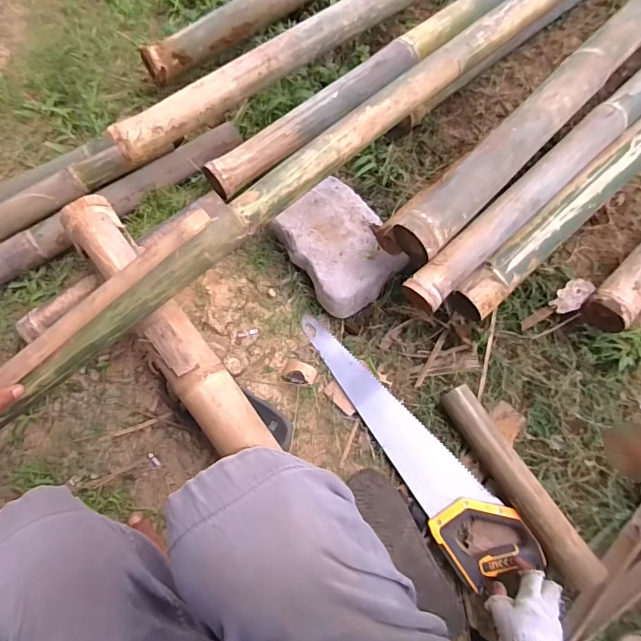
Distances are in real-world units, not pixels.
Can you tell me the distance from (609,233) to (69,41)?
1.324 m

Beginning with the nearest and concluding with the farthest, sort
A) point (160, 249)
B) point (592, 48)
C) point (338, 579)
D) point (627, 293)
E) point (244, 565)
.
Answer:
point (244, 565) → point (338, 579) → point (160, 249) → point (627, 293) → point (592, 48)

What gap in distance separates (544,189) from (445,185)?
17.9 centimetres

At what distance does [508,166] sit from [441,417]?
1.477ft

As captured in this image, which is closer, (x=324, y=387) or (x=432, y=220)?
(x=432, y=220)

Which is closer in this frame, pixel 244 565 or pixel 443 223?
pixel 244 565

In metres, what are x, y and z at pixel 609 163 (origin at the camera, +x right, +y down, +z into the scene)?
(0.516, -0.280, 0.803)

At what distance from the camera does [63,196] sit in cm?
92.1

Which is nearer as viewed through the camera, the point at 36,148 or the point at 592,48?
the point at 592,48

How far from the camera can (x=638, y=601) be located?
0.683m

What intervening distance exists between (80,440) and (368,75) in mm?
920

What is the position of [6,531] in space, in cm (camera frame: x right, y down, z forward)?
(-24.2, 16.2, 34.6)

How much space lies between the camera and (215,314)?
0.914 m

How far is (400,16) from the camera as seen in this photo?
1.054 metres

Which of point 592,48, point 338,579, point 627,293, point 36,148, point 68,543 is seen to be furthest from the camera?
point 36,148

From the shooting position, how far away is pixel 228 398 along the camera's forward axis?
735 millimetres

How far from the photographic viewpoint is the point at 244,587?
0.873ft

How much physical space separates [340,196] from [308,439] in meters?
0.488

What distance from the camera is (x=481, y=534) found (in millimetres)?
774

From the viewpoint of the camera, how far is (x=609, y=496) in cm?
74.4

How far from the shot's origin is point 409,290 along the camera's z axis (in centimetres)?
69.8

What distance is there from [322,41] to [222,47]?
29.1 centimetres

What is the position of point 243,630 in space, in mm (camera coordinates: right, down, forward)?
(-48, 195, 283)
